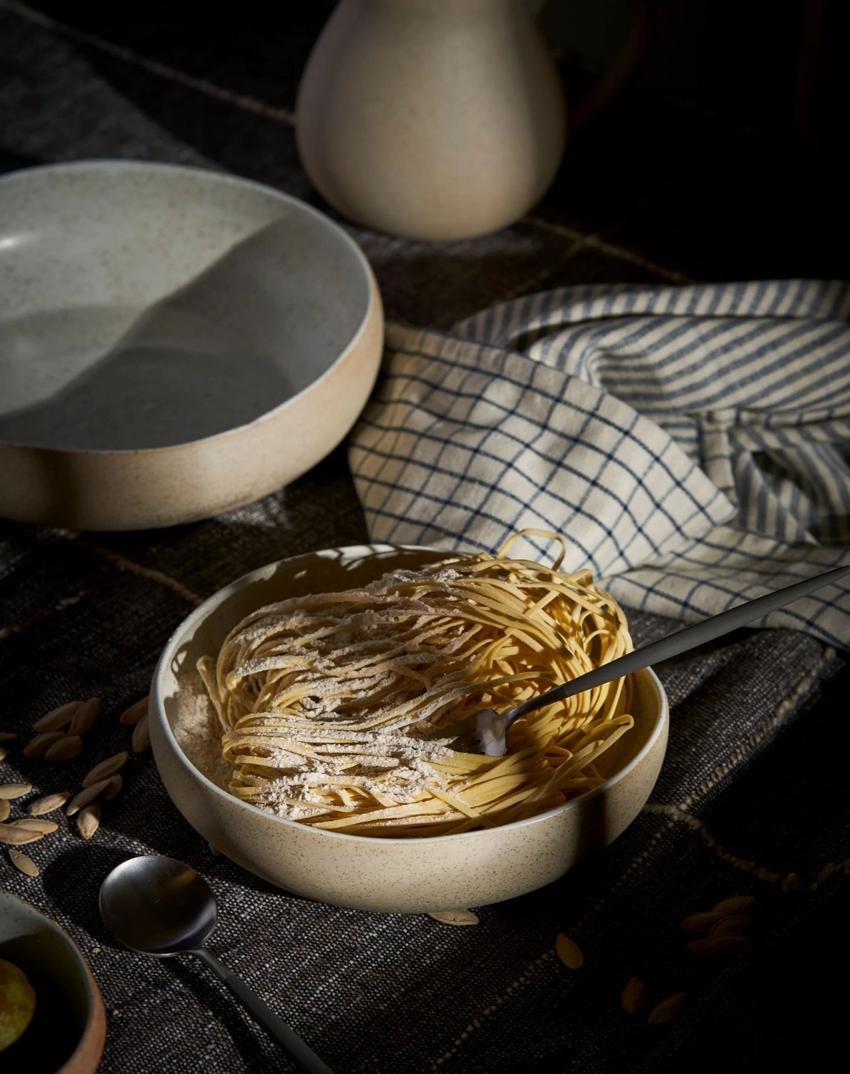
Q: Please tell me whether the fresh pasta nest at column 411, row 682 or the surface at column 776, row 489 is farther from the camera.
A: surface at column 776, row 489
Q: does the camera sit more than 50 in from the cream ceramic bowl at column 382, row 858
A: No.
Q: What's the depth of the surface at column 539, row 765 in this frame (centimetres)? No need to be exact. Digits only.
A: 62
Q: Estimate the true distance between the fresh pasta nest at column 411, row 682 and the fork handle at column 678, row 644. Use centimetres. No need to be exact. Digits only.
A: 12
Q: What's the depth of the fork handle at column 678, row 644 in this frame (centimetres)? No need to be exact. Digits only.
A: 58
